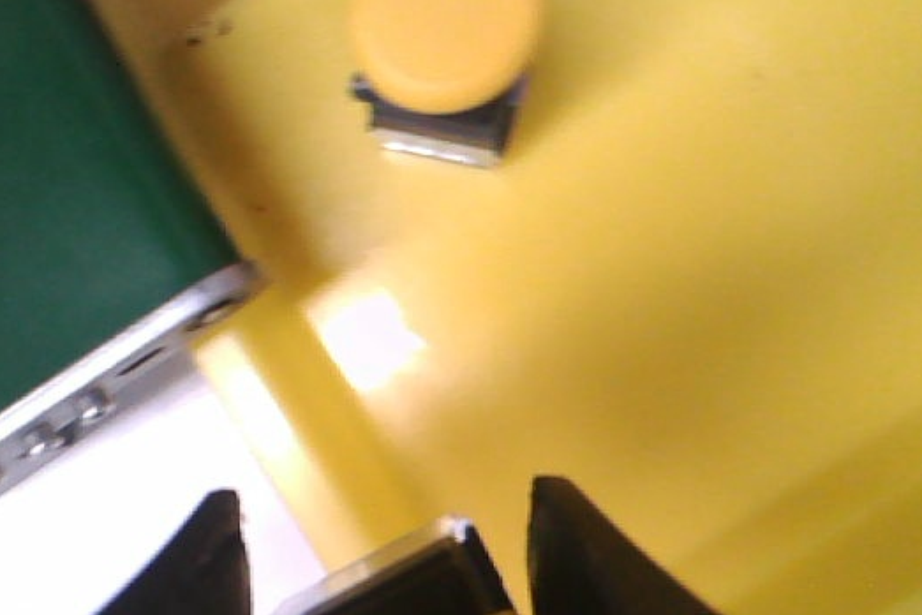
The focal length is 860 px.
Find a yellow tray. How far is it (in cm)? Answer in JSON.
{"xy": [679, 309], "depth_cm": 22.4}
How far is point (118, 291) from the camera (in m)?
0.173
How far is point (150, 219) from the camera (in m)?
0.173
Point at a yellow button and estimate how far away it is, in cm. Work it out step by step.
Pixel: (445, 18)
Endpoints: (351, 14), (540, 14)
Size in the image = 540 - 351 = 189 px
Physical size ~ 3.3 cm
Depth = focal length * physical size / size in the image = 860 * 3.3 / 189 = 15.0 cm
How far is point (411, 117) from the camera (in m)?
0.185
